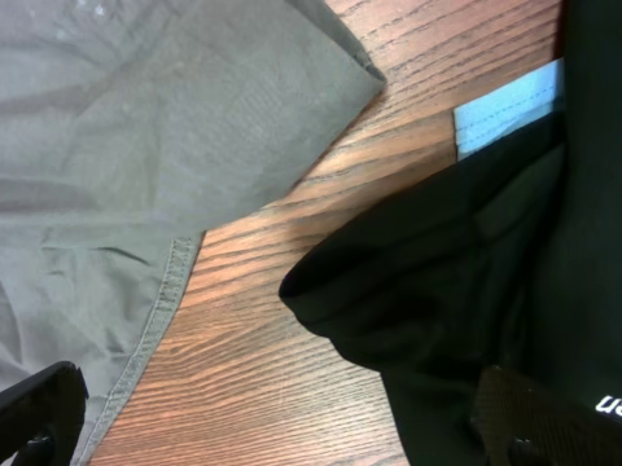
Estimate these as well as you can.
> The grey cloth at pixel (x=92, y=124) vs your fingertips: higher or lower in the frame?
higher
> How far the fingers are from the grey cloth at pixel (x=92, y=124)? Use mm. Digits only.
178
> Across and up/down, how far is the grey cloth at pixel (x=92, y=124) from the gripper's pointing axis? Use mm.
left: 97; up: 32
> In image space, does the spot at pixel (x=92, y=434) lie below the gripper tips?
yes
